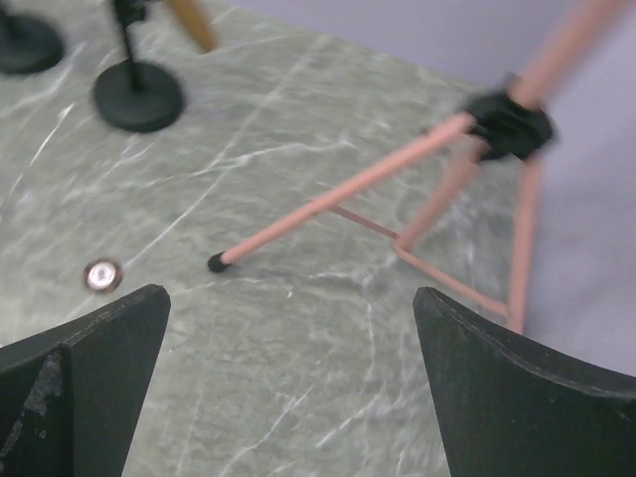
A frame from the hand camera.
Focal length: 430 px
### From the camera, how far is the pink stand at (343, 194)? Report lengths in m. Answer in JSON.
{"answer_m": 0.355}

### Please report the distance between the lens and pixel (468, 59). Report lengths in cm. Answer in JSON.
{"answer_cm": 65.2}

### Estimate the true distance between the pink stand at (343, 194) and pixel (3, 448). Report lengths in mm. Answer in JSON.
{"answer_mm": 305}

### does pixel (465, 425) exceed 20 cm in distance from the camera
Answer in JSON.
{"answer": false}

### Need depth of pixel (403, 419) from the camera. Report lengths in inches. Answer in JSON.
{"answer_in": 17.5}

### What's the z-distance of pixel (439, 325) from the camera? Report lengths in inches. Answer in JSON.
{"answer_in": 4.7}

